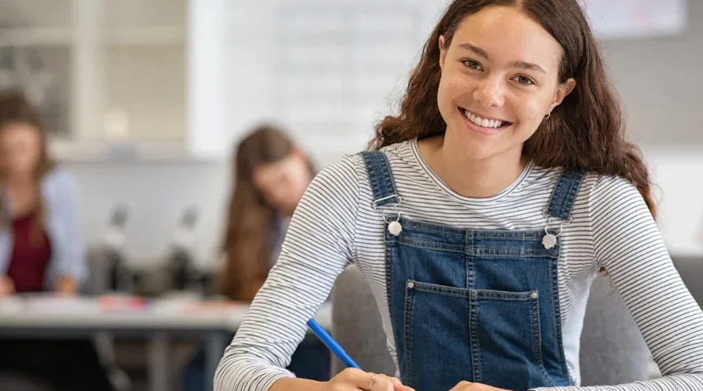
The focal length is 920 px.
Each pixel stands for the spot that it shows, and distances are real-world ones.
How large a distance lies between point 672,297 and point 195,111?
3.39 m

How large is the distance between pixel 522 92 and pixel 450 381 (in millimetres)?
419

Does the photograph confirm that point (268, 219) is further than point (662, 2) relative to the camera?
No

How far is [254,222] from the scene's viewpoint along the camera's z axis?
299 cm

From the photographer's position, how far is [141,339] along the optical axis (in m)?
4.30

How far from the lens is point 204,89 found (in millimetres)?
4447

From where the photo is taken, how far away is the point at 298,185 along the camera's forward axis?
2981 millimetres

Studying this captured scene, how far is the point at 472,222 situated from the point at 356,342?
324 mm

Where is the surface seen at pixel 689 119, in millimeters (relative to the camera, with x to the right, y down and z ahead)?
(1470, -330, 3971)

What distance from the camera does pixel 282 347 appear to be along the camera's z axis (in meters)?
1.24

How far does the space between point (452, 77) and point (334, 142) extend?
3.26 metres

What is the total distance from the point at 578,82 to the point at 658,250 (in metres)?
0.27

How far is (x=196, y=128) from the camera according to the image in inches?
170

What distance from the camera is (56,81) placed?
14.8 feet

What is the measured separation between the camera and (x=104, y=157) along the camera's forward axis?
4.42 m

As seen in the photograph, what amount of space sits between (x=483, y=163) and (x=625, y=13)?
2994 millimetres

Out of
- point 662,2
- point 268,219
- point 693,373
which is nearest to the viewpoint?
point 693,373

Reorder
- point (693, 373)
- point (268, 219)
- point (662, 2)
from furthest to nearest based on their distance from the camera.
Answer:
1. point (662, 2)
2. point (268, 219)
3. point (693, 373)

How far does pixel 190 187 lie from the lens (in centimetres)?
456

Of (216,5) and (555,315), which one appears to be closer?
(555,315)

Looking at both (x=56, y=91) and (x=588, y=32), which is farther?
(x=56, y=91)

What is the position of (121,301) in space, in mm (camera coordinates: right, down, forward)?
(-758, 348, 3025)

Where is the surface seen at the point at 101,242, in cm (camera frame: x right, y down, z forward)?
(-124, 23, 457)
